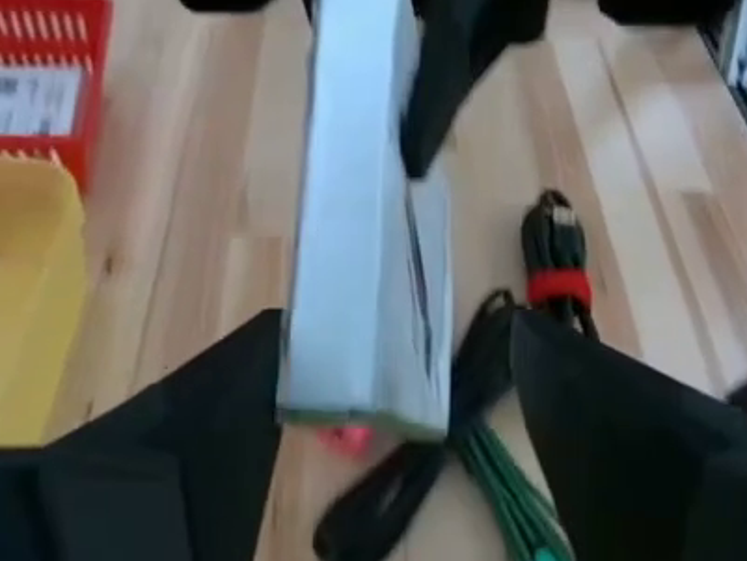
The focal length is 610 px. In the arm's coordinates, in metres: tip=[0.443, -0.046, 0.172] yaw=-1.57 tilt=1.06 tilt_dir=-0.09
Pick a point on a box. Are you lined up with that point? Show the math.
Box: at (356, 228)
Where the gripper would land if lowered straight down: (308, 558)
Gap right in the picture ≈ -0.012 m, ignoring height (the point only appears right of the landing spot because of the viewpoint)
Gap up in the picture ≈ 0.009 m
Picture right, in the arm's axes = (cos(yaw), sin(yaw)) = (cos(-1.57), sin(-1.57)) = (0.001, -1.000)
Picture up, in the arm's axes = (-sin(yaw), cos(yaw)) = (1.000, 0.001)
Move = gap right × picture right + gap up × picture up = -0.012 × (0.001, -1.000) + 0.009 × (1.000, 0.001) = (0.009, 0.012) m
Goal = tip + move = (0.443, -0.046) + (0.009, 0.012) = (0.452, -0.034) m
Distance to move = √(0.009² + 0.012²) = 0.015 m
Lined up (within 0.02 m)? 0.015 < 0.02, so yes
